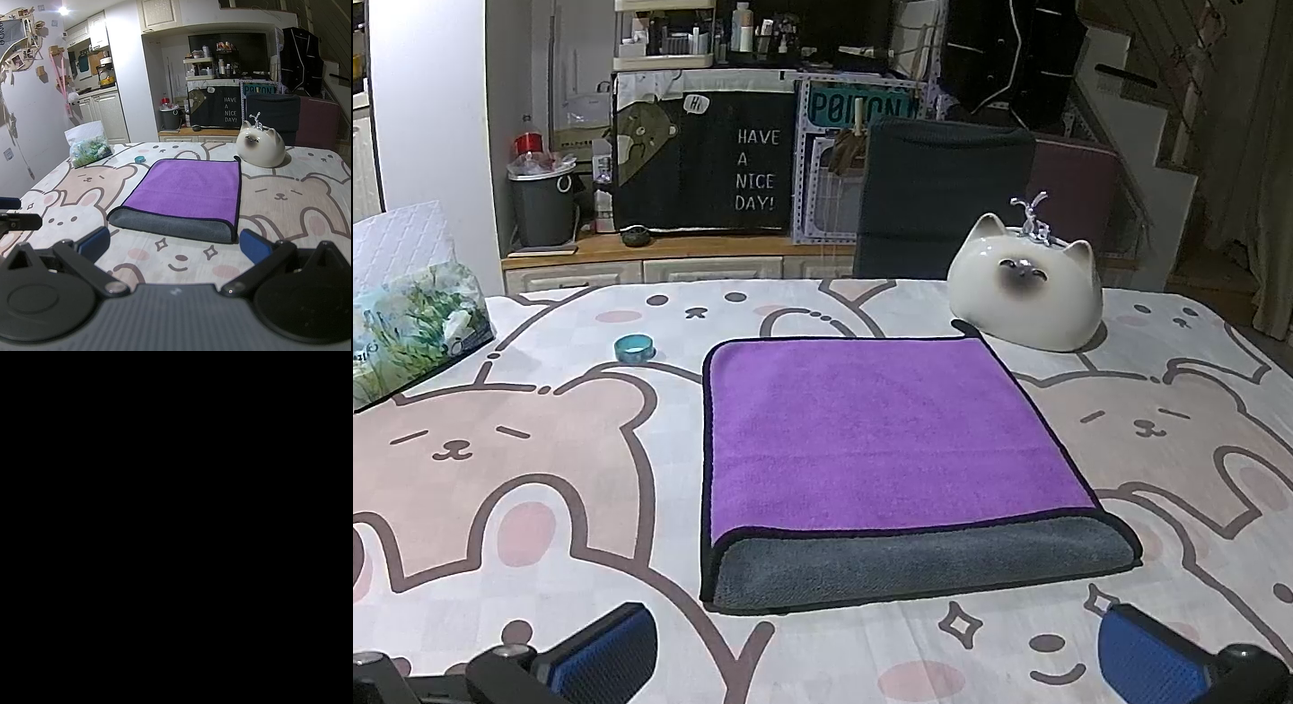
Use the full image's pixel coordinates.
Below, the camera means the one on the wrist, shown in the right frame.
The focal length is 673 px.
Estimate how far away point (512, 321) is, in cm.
64.8
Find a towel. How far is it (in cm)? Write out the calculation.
Position in the image: (880, 444)
Edges: (703, 480), (1071, 456)
Size in the image = sqrt((1071 - 703)**2 + (480 - 456)**2) = 369 px
Physical size ~ 29.9 cm
Depth = focal length * physical size / size in the image = 673 * 29.9 / 369 = 54.5 cm
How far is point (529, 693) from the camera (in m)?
0.08
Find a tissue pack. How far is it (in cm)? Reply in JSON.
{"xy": [399, 328], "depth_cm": 51.3}
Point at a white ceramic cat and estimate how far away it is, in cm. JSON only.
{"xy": [1028, 287], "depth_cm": 67.8}
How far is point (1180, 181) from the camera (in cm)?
235.1
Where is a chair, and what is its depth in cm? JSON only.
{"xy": [942, 194], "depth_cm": 137.0}
